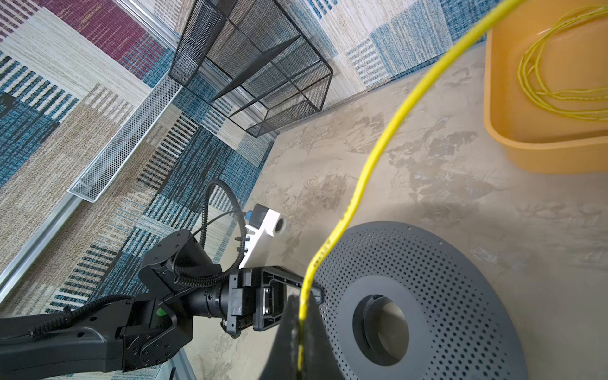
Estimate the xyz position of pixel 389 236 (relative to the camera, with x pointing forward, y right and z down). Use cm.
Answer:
(24.9, 10.3, 5.3)

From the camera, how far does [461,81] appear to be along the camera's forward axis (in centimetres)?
36.3

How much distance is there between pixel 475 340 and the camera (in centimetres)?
16.2

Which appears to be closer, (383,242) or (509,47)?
(383,242)

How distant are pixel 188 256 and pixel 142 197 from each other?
489 mm

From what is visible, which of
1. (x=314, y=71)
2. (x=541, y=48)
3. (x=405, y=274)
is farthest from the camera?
(x=314, y=71)

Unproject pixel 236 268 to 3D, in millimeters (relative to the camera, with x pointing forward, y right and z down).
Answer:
(274, -83, 97)

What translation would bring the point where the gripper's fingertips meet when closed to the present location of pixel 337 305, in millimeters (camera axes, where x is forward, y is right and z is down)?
(160, 44, 81)

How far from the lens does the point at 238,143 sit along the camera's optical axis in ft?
2.709

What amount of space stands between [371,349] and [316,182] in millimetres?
338

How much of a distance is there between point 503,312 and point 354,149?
1.176 feet

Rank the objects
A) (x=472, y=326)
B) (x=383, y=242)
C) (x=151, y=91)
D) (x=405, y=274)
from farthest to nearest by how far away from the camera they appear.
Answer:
1. (x=151, y=91)
2. (x=383, y=242)
3. (x=405, y=274)
4. (x=472, y=326)

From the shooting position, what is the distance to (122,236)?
1.959 ft

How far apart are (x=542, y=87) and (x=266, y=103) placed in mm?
669

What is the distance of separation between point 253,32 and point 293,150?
318mm

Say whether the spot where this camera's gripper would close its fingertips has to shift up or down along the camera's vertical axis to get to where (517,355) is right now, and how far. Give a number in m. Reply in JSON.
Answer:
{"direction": "down", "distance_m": 0.058}

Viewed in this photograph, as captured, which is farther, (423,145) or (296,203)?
(296,203)

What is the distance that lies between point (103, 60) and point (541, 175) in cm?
93.0

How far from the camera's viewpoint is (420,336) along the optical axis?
0.186m

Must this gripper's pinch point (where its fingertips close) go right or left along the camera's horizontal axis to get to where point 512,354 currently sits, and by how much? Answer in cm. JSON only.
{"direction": "right", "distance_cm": 14.8}

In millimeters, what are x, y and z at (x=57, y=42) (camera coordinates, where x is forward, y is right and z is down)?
(531, -604, -338)

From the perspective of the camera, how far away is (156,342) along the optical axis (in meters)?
0.256

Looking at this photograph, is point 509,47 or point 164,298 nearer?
point 164,298

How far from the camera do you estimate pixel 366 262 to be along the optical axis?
9.98 inches

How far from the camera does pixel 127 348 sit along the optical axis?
246 mm

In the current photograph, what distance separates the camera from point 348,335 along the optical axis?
230 mm

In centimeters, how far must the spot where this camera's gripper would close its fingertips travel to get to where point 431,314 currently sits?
15.8
